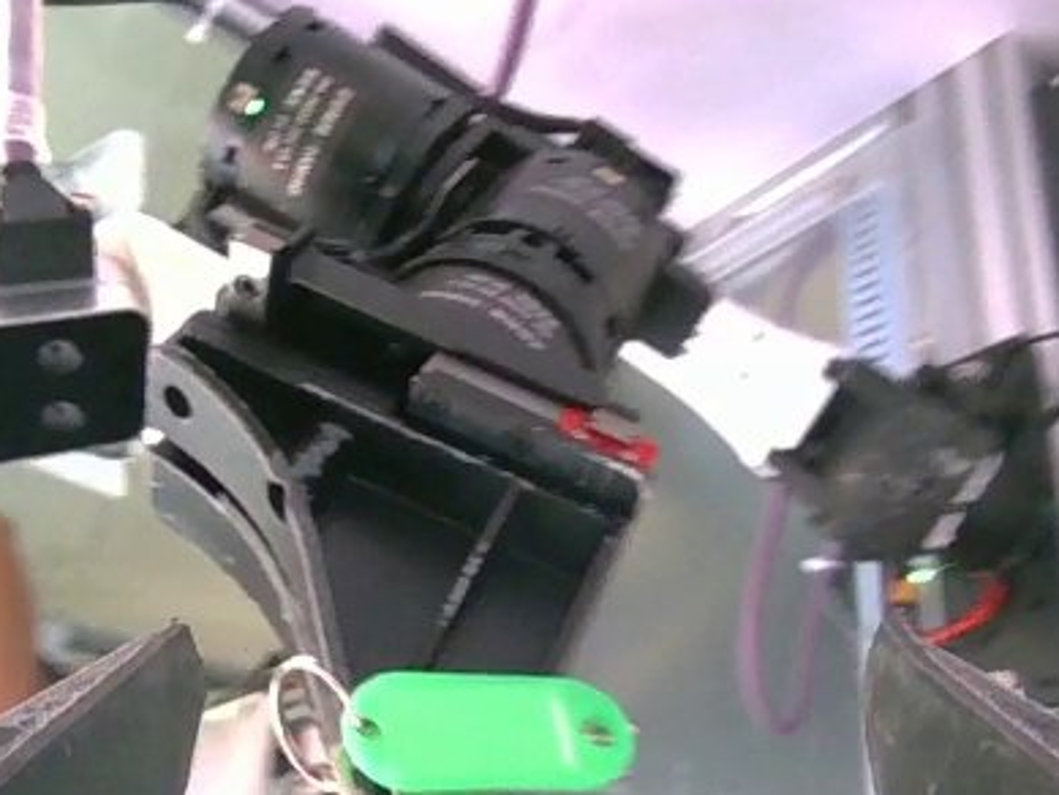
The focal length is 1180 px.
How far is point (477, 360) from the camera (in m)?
0.233
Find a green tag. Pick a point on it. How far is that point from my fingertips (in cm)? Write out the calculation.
Where the fingertips would meet: pixel (528, 651), depth ≈ 14.9 cm
Green tag: pixel (455, 733), depth ≈ 19.3 cm
Ahead = object depth - fingertip depth = 19.3 - 14.9 = 4.4 cm
Right of the fingertips ≈ -1.2 cm
Down from the fingertips ≈ 1.9 cm
Straight-line distance = √(ahead² + right² + down²) = √(4.4² + (-1.2)² + 1.9²) = 4.9 cm
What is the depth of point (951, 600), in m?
0.598
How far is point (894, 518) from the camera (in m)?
0.502
